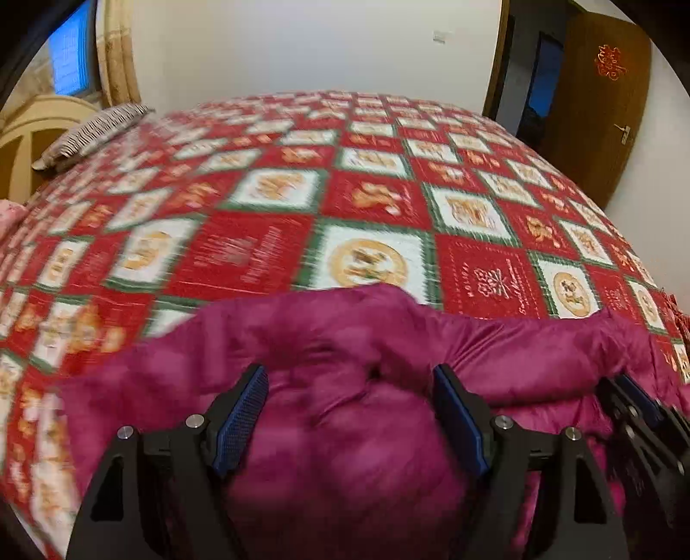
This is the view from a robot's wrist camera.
What's the 3D distance the spot at pixel x=268, y=325 to the spot at pixel x=232, y=411?
A. 0.020 metres
B. 0.042 metres
C. 0.089 metres
D. 0.009 metres
Answer: B.
Could you check which is nearer to the camera, the spot at pixel x=384, y=71 or the spot at pixel x=398, y=378?
A. the spot at pixel x=384, y=71
B. the spot at pixel x=398, y=378
Answer: B.
The spot at pixel x=490, y=236 and the spot at pixel x=368, y=352: which is further from the camera?
A. the spot at pixel x=368, y=352
B. the spot at pixel x=490, y=236
Answer: B.
What's the range from the camera to the spot at pixel x=214, y=362?
A. 0.462 metres
B. 0.213 metres
C. 0.098 metres
Answer: C.
How much distance separates the camera from the spot at pixel x=268, y=325?
A. 0.216 metres
B. 0.438 metres
C. 0.107 metres
Answer: C.
Give me the range from the camera to the spot at pixel x=232, y=411.
A. 0.034 metres
B. 0.074 metres
C. 0.160 metres
D. 0.016 metres
Answer: B.
